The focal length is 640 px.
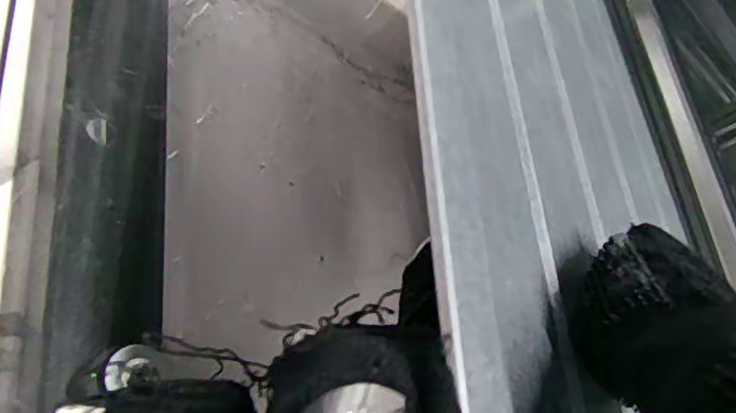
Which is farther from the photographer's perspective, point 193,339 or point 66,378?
point 193,339

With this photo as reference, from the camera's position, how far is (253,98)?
0.646ft

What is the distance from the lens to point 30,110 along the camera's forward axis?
0.495 ft

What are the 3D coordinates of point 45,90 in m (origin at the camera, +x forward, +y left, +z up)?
(0.155, 0.067, 0.024)

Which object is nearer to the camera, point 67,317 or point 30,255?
point 67,317

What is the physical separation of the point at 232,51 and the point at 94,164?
3.19 inches

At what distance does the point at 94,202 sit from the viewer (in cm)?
12.4

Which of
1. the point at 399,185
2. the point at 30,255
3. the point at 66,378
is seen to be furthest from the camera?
the point at 399,185

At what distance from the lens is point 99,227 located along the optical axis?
0.12 meters

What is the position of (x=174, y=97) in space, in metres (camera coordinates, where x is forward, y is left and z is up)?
(0.178, 0.047, 0.027)

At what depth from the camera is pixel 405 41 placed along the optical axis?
269 mm

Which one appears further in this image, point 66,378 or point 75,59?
point 75,59

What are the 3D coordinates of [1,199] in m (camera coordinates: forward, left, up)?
(0.138, 0.069, 0.001)

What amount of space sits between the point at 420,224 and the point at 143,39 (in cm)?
10.7

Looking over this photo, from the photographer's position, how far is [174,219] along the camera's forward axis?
161 millimetres

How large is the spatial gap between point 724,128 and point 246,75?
27.1cm

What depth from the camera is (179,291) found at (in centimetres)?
15.3

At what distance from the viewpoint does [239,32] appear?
20.5cm

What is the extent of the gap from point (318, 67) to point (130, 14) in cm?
8.2

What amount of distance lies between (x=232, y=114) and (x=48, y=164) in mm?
64

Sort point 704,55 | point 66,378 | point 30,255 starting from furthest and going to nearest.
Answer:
point 704,55
point 30,255
point 66,378

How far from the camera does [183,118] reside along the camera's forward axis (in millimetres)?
176
